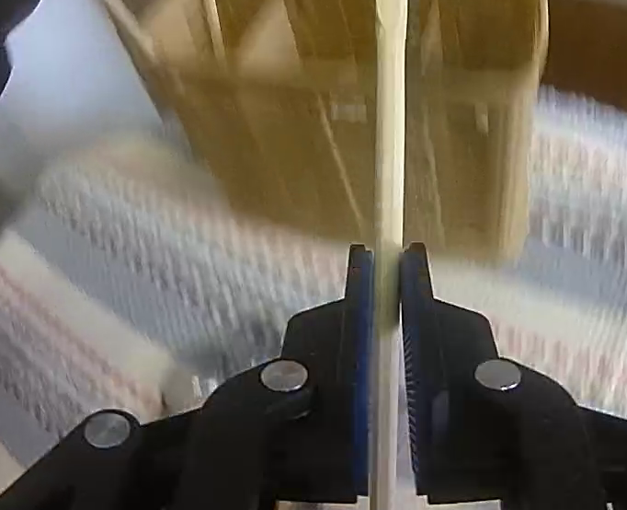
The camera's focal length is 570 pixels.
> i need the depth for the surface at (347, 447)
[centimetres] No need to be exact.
8 centimetres
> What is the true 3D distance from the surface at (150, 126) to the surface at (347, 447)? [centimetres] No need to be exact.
40 centimetres
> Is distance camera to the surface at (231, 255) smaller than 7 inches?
no
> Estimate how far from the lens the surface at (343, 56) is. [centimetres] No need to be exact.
29 centimetres
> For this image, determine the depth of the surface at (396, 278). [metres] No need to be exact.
0.12 metres
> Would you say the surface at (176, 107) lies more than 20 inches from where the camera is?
no
